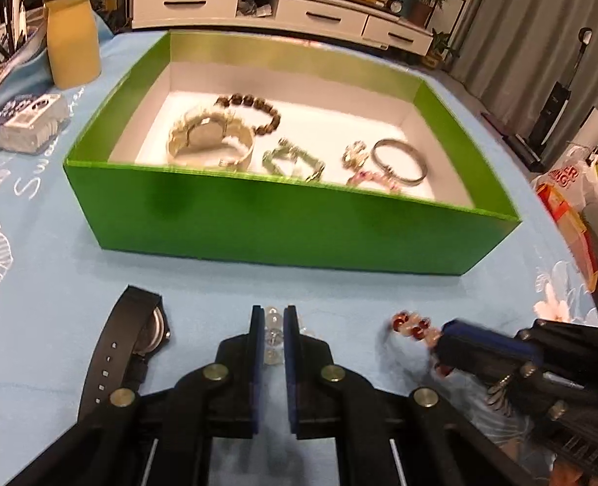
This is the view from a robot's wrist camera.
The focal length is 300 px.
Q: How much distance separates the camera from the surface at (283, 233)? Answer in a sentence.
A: The surface at (283, 233) sits 158 millimeters from the camera.
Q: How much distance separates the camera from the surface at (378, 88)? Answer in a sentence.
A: The surface at (378, 88) sits 289 millimeters from the camera.
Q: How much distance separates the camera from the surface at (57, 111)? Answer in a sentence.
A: The surface at (57, 111) sits 195 millimeters from the camera.
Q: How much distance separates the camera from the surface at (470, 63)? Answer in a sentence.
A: The surface at (470, 63) sits 1992 millimeters from the camera.
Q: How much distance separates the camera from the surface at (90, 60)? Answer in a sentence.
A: The surface at (90, 60) sits 248 millimeters from the camera.
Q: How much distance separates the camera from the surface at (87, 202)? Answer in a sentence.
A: The surface at (87, 202) sits 125 millimeters from the camera.
